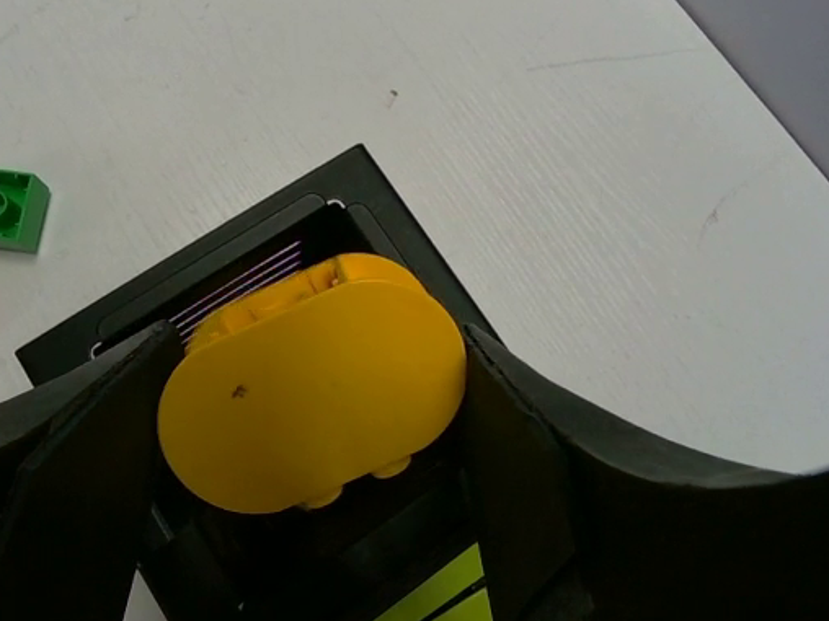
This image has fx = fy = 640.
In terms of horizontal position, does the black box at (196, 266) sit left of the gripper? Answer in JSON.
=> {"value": true}
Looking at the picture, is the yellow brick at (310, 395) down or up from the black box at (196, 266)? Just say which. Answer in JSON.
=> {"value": "down"}
